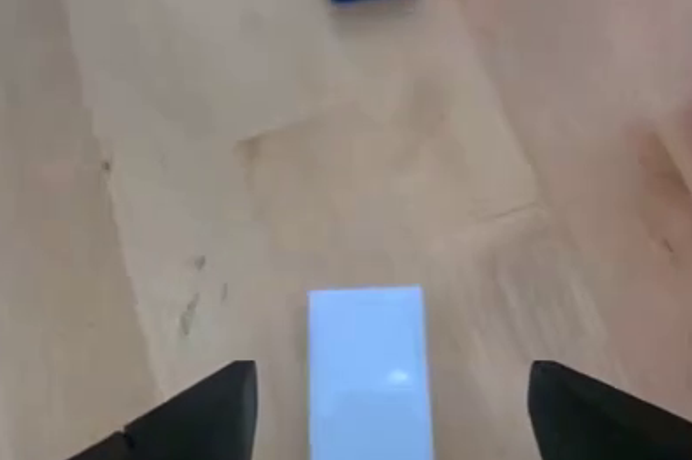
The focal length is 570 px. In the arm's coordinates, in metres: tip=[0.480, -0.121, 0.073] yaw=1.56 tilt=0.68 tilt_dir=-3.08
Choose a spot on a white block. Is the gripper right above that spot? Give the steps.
White block: pixel (370, 397)
Where the gripper would land: (387, 409)
Error right in the image: about -0.005 m
Error up in the image: about 0.003 m
Image right, in the arm's axes = (cos(yaw), sin(yaw)) = (cos(1.56), sin(1.56)) = (0.011, 1.000)
Image up, in the arm's axes = (-sin(yaw), cos(yaw)) = (-1.000, 0.011)
Move = error right * image right + error up * image up = -0.005 * (0.011, 1.000) + 0.003 * (-1.000, 0.011) = (-0.003, -0.005) m
Goal = tip + move = (0.480, -0.121) + (-0.003, -0.005) = (0.477, -0.126) m
Distance to move = sqrt((-0.003)^2 + (-0.005)^2) = 0.006 m
Lined up (within 0.02 m)? 0.006 < 0.02, so yes
